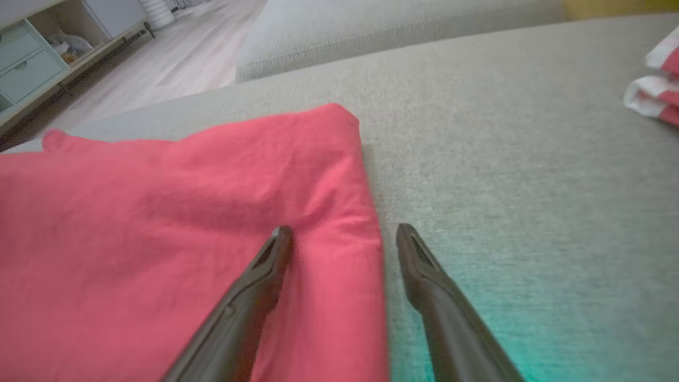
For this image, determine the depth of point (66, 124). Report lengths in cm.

143.1 centimetres.

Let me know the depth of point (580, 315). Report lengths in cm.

8.0 centimetres.

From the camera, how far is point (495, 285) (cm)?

9.1 centimetres.

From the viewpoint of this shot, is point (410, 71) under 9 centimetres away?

No.

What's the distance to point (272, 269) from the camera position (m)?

0.087 metres.

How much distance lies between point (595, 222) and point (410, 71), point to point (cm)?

15.9 centimetres.

